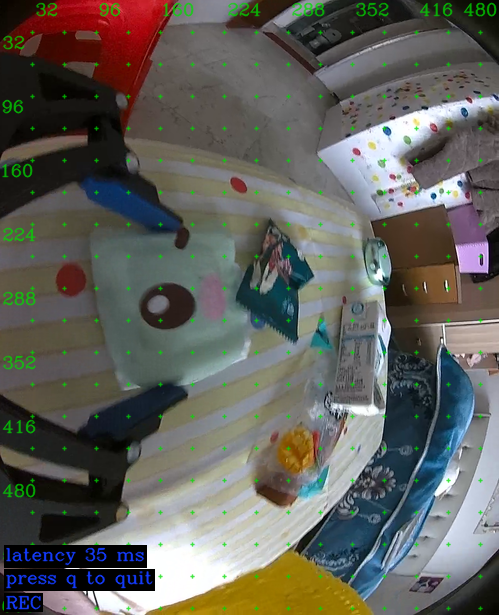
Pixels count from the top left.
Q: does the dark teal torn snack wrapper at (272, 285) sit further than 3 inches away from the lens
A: yes
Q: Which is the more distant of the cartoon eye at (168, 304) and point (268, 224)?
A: point (268, 224)
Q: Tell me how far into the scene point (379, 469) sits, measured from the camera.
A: 15.1 inches
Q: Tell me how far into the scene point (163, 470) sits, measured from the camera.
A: 4.3 inches
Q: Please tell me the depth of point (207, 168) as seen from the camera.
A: 5.6 inches
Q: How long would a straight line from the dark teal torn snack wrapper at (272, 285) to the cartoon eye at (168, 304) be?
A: 2.6 inches
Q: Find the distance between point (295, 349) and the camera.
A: 7.2 inches
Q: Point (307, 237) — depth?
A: 8.1 inches
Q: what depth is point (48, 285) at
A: 3.3 inches
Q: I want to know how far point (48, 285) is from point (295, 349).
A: 6.8 inches
